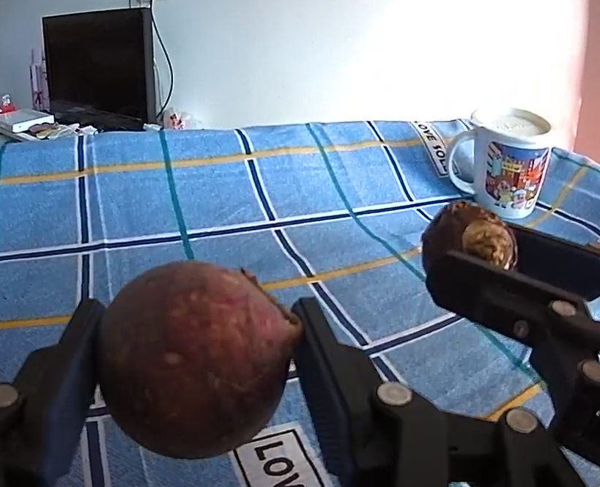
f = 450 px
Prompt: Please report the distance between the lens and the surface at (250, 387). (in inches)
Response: roughly 4 in

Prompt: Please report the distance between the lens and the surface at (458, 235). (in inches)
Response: roughly 6 in

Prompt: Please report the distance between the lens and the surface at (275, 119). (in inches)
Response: roughly 57 in

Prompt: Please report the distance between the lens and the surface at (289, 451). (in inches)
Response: roughly 8 in

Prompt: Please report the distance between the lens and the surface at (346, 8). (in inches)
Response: roughly 46 in

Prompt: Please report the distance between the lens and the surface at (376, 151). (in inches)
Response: roughly 18 in

